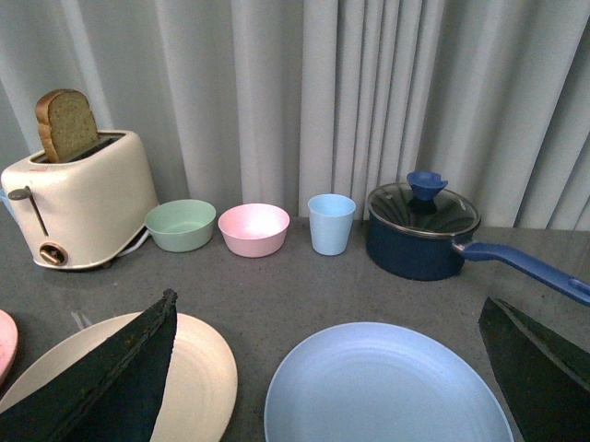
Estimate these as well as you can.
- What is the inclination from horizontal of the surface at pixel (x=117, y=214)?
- 86°
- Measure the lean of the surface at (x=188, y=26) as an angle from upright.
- 0°
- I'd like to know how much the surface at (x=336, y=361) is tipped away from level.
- 17°
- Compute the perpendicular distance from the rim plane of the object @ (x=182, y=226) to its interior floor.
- 4 cm
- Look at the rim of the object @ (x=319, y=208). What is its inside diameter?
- 7 cm
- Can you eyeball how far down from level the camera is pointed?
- 30°
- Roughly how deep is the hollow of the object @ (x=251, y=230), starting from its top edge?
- 4 cm
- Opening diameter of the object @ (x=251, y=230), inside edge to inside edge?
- 10 cm
